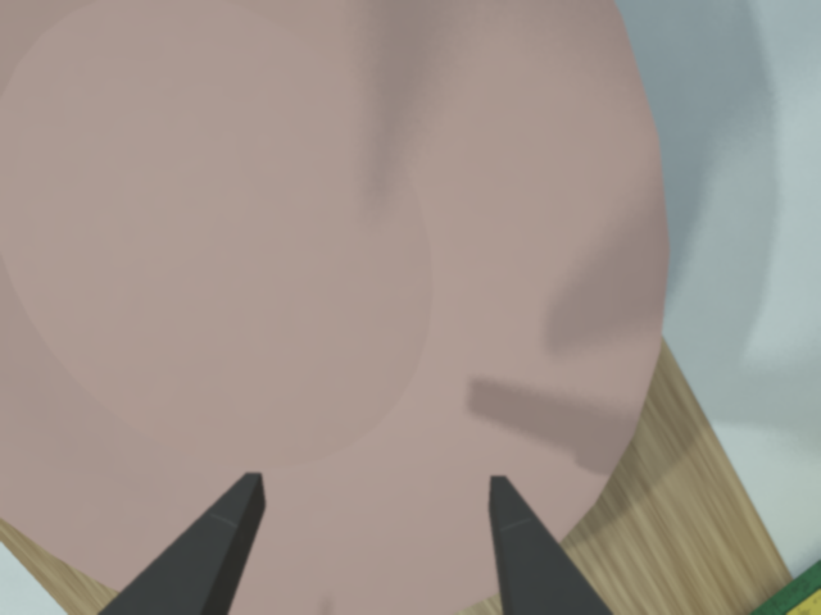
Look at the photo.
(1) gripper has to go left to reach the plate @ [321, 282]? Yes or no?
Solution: yes
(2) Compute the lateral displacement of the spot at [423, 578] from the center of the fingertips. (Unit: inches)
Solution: 0.4 right
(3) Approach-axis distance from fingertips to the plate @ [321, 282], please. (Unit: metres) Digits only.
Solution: 0.046
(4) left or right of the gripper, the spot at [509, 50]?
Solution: right
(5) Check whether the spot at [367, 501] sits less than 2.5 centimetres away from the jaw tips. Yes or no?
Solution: no
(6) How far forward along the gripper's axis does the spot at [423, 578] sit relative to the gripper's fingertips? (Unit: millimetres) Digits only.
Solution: 22
